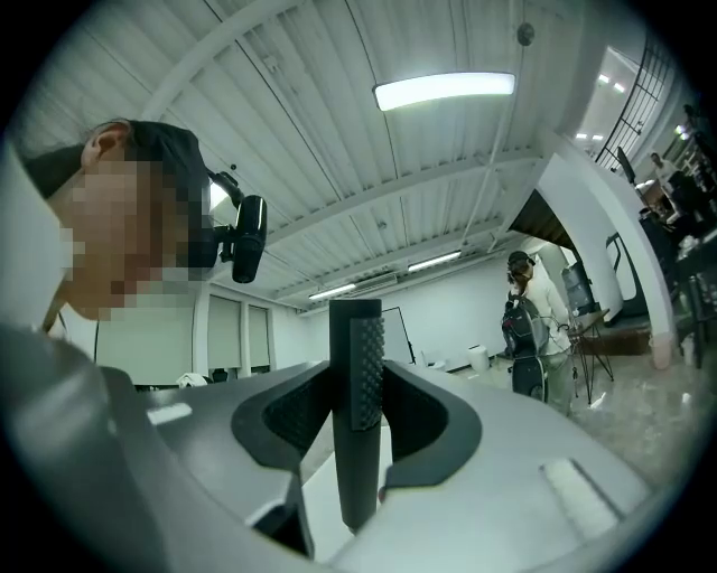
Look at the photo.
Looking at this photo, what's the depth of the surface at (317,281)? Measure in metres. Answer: 3.69 m.
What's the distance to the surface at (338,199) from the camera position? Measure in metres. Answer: 1.96 m.
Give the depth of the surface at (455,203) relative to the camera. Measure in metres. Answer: 2.36 m.
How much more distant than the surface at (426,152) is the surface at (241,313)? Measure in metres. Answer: 1.75 m.
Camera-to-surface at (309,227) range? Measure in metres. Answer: 2.02 m.
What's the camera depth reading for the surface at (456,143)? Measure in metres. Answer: 1.43 m.
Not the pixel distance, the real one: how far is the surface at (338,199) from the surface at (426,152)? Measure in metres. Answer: 1.15 m.
